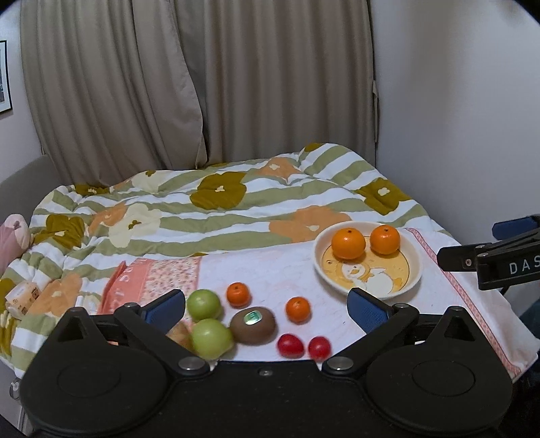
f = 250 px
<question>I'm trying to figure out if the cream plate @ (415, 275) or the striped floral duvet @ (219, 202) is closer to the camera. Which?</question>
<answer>The nearer one is the cream plate.</answer>
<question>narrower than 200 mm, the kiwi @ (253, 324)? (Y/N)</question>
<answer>Y</answer>
